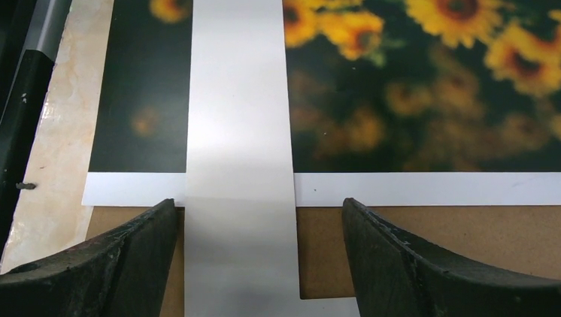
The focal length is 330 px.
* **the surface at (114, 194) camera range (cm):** 15.0
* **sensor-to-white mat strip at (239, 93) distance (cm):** 16.8
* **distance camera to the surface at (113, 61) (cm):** 16.9
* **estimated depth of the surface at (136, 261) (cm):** 9.7
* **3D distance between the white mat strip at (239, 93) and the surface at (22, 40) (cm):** 12.2
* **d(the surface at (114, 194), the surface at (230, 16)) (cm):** 11.3
